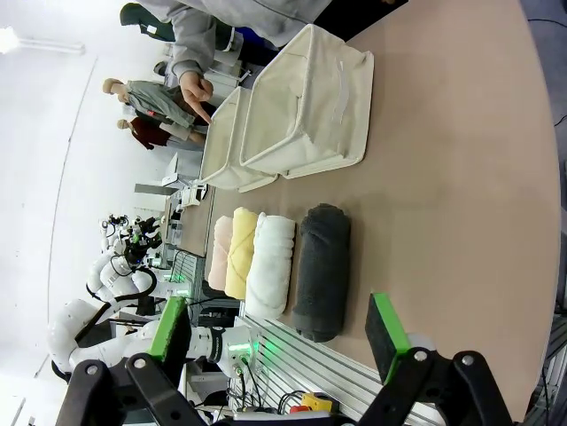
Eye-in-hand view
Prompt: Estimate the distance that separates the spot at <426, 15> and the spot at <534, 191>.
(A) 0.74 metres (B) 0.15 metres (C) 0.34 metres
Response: C

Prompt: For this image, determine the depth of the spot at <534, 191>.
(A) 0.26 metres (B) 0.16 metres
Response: A

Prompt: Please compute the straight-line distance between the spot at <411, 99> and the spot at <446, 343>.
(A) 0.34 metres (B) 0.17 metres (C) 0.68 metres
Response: A

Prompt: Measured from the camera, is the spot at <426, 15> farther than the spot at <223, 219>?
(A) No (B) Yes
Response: A

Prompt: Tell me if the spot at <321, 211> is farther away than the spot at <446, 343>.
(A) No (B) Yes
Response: B

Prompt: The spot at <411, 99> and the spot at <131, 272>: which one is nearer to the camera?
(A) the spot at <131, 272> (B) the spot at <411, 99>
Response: B

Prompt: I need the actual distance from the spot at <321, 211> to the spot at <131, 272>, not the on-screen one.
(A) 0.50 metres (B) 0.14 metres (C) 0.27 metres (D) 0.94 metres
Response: D

